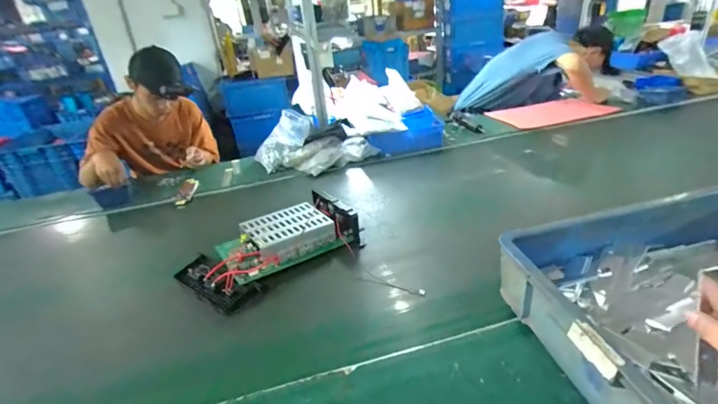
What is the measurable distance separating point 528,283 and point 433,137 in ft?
2.990

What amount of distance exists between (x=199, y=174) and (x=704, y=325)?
1.568 metres

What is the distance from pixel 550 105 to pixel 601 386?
5.258 ft

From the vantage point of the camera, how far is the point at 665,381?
482 millimetres

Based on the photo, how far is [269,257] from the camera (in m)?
0.806

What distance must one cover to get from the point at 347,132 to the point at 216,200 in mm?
541

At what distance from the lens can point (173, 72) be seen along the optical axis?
1.366 m

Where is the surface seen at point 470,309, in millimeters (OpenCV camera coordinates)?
(202, 194, 676)

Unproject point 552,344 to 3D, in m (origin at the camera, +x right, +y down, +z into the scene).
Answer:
(0.299, 0.219, 0.577)

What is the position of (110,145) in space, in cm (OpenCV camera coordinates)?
(-104.3, -23.6, 157.0)

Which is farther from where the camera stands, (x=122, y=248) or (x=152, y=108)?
(x=152, y=108)

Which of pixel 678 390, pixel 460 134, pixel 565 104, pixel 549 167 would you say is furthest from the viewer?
pixel 565 104

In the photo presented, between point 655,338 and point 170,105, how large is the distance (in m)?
1.617

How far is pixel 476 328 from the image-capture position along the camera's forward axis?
63.3cm

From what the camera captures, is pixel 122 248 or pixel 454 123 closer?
pixel 122 248

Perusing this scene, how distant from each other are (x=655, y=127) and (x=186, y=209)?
2.032m

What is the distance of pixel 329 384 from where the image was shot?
22.41 inches

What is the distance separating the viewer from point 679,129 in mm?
1742

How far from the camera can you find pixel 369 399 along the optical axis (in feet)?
1.794

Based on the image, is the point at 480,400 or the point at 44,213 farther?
the point at 44,213

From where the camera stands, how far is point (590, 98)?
5.610 ft

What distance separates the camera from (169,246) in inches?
52.26

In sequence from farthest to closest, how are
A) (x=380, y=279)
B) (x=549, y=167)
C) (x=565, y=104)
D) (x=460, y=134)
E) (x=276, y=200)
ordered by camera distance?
(x=565, y=104)
(x=460, y=134)
(x=276, y=200)
(x=549, y=167)
(x=380, y=279)
